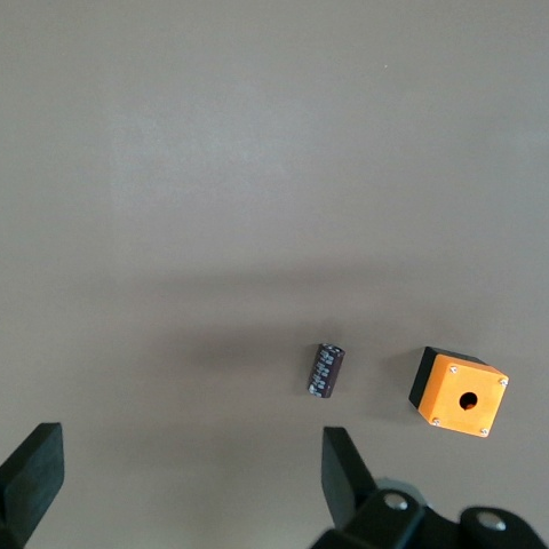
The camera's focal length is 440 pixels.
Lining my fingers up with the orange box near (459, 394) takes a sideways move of 11.0 in right.
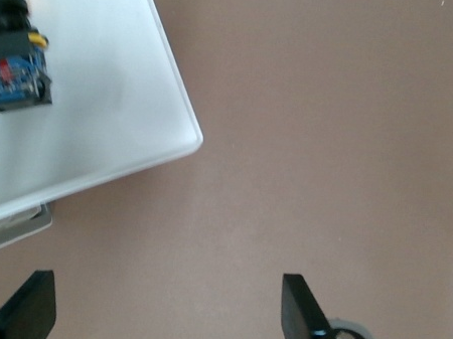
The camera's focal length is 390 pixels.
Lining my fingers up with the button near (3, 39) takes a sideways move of 3.9 in left.
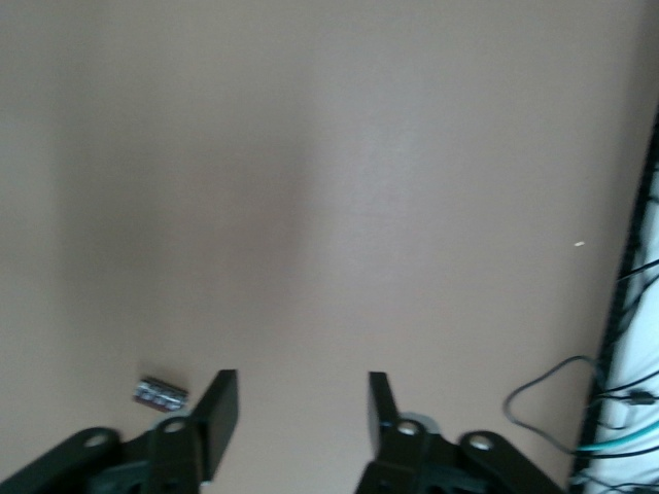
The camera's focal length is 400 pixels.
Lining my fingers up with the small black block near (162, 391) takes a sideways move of 8.0 in left.
